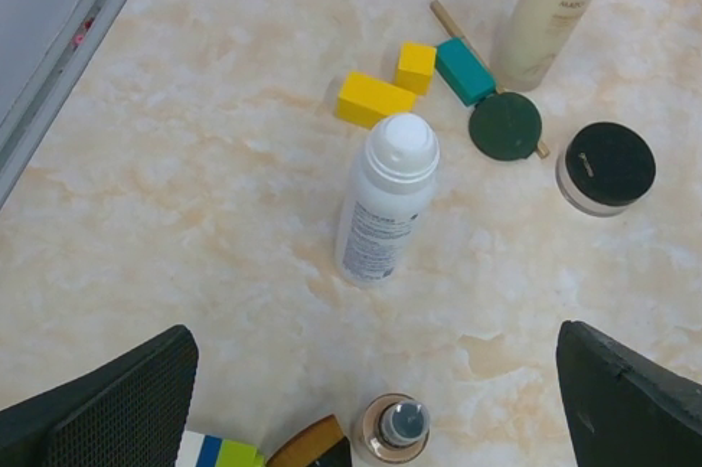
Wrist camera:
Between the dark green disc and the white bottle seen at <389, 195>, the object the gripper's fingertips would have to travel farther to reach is the dark green disc.
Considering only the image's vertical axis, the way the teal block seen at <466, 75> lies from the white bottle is up.
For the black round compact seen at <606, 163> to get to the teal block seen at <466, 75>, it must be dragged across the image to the left.
